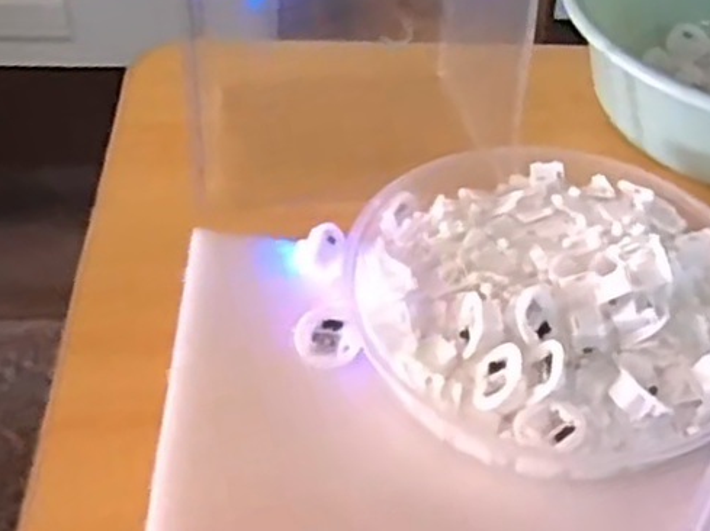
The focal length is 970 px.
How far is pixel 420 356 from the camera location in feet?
1.60

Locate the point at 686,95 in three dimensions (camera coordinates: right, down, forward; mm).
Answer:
(209, -108, 586)

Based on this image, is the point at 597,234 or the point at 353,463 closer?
the point at 353,463

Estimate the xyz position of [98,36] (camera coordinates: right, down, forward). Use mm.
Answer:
(-357, -324, 1417)

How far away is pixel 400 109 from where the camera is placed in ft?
2.28

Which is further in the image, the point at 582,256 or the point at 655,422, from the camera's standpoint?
the point at 582,256

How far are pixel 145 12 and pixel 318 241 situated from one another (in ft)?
3.13

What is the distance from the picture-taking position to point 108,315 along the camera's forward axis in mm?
542

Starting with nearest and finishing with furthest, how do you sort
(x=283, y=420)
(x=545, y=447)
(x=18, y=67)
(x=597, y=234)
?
(x=545, y=447), (x=283, y=420), (x=597, y=234), (x=18, y=67)

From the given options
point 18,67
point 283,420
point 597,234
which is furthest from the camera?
point 18,67

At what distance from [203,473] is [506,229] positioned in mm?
213

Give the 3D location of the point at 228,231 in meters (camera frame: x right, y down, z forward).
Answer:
(-0.073, -0.021, 0.596)

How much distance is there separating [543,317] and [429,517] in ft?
0.37

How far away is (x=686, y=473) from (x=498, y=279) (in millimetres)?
138

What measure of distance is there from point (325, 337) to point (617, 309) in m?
0.15

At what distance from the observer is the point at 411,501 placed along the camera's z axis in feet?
1.53

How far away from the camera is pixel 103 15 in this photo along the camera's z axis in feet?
4.58

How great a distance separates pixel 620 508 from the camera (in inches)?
17.32

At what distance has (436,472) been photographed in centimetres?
47.3

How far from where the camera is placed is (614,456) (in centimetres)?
44.9

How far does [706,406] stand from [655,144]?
233 mm

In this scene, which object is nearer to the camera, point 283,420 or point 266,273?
point 283,420

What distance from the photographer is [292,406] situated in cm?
49.0
